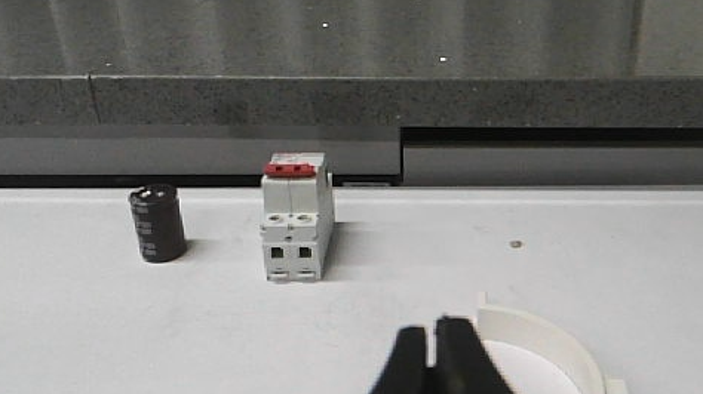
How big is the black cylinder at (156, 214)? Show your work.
Physical size ≈ 5.2 cm
Edge pixels: (150, 185), (166, 260)
Size in the image = √((166 − 150)² + (260 − 185)²) = 77 px
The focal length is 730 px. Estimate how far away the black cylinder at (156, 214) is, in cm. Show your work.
Distance = focal length × physical size / size in the image = 730 × 5.2 / 77 = 49.3 cm
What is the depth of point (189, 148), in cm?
57.5
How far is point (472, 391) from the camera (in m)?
0.090
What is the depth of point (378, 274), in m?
0.478
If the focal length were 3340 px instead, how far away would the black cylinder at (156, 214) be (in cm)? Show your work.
Distance = focal length × physical size / size in the image = 3340 × 5.2 / 77 = 225.6 cm
